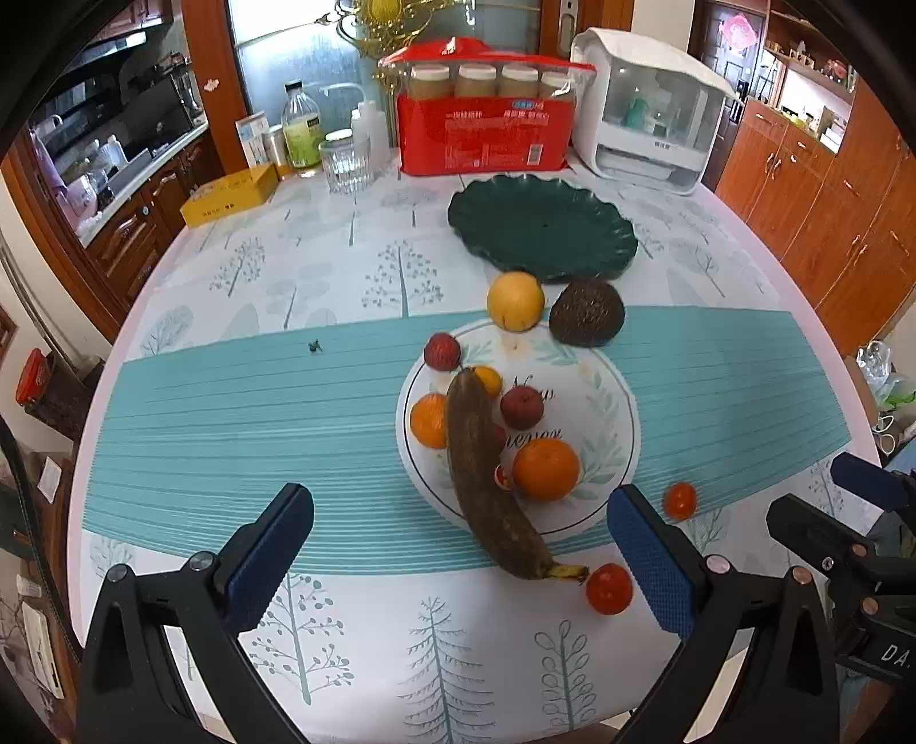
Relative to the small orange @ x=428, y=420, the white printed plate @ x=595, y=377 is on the right in the image.
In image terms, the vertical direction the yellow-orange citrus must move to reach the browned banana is down.
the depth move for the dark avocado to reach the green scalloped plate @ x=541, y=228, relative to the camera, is farther
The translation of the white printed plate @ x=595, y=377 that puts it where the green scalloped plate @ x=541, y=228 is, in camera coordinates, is 16 millimetres to the left, 193 millimetres up and 107 millimetres forward.
